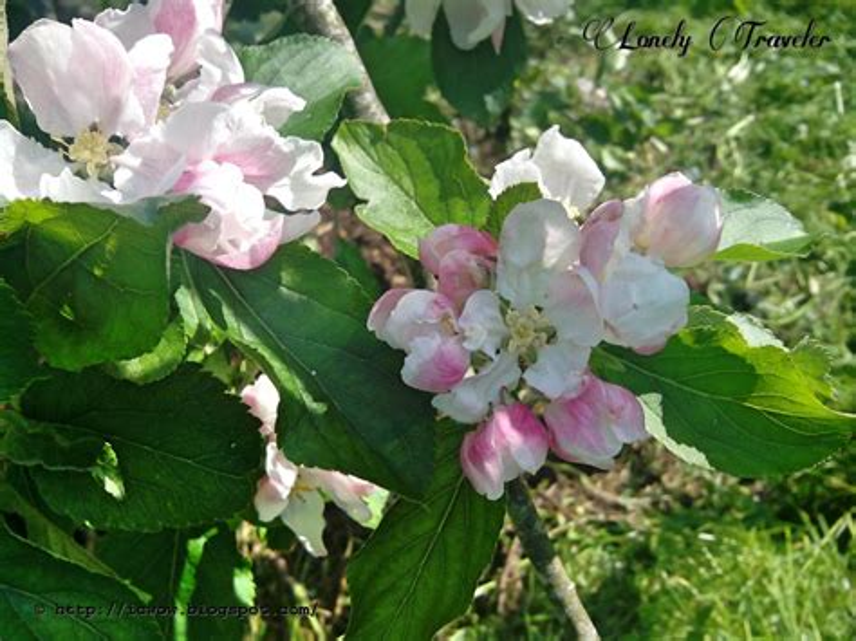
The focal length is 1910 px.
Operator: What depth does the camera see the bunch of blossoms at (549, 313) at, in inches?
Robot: 15.8in
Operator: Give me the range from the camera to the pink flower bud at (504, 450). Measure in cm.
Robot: 40.9cm
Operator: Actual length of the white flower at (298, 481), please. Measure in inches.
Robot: 1.9in
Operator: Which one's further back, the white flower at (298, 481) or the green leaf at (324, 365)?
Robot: The white flower
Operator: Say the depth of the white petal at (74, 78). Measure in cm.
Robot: 39.4cm
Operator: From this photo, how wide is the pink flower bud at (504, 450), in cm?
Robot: 2.0cm
